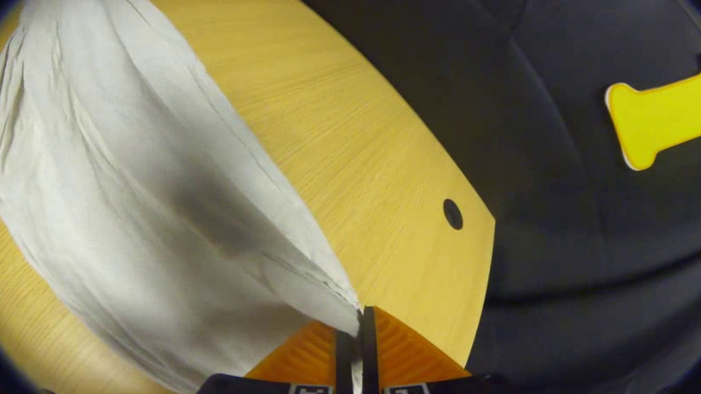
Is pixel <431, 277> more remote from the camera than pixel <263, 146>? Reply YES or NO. YES.
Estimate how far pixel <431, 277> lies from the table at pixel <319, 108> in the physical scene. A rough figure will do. Roughly 11 in.
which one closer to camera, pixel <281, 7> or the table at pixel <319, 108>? The table at pixel <319, 108> is the nearer one.
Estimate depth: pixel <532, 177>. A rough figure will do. It's about 17 in away.
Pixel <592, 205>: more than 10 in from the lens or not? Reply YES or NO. YES.
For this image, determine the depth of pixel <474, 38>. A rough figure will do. The depth is 12 in.
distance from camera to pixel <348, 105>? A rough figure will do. 14 in or so.
